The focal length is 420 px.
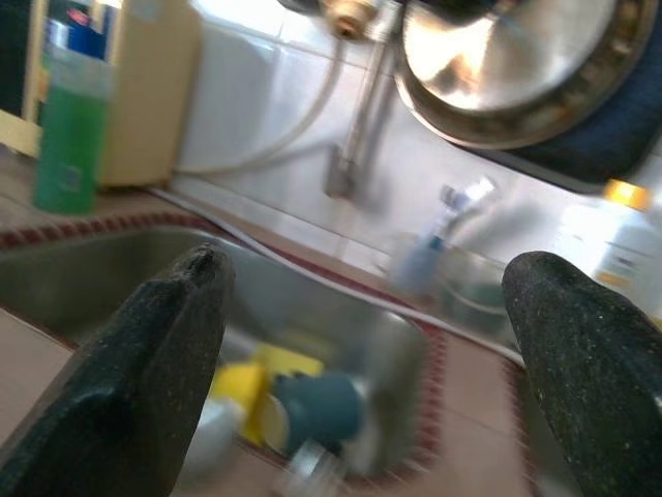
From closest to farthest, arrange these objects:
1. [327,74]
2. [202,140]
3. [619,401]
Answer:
[619,401] < [327,74] < [202,140]

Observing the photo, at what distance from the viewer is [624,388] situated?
62mm

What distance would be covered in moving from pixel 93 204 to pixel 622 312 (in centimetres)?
54.1

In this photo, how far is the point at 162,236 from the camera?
0.561m

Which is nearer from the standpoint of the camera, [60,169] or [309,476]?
[309,476]

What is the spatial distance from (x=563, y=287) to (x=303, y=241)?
1.887 feet

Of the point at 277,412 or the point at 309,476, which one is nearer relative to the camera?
the point at 309,476

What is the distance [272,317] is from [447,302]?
0.239 metres

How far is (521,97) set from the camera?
1.481ft

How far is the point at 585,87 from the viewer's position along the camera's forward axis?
1.444 ft

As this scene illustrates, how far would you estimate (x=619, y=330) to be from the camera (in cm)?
6.7

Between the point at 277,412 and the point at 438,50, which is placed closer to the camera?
the point at 277,412

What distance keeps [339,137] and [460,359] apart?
346mm

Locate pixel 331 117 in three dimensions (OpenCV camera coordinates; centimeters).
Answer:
(0.1, -18.2, 60.5)

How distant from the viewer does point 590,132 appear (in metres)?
0.470

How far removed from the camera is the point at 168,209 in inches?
23.45

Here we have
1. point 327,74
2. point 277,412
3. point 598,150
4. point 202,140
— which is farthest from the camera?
point 202,140

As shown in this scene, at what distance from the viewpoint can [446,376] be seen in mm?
395

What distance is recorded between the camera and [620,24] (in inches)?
16.50

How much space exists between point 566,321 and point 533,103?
442 mm

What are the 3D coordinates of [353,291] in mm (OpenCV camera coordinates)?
(29, 63, 540)

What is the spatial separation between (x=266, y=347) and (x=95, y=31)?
1.377 ft

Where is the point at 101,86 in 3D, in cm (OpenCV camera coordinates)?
(-24.1, -16.5, 43.6)
